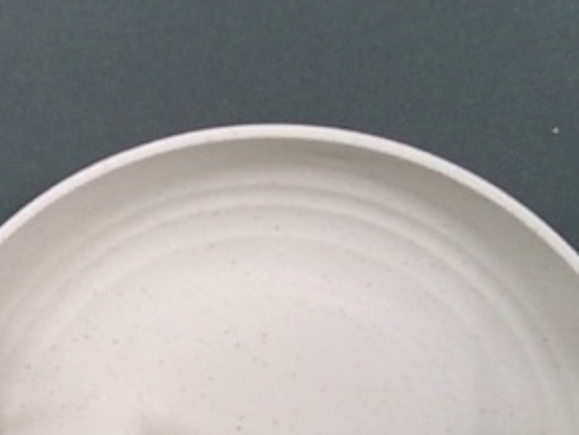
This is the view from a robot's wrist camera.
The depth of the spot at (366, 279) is 21.6 cm.
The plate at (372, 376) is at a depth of 21.8 cm.
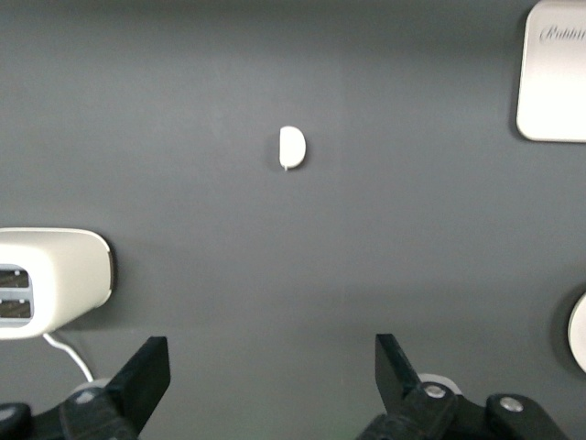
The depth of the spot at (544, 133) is 59.9 cm.
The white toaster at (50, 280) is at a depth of 47.5 cm.
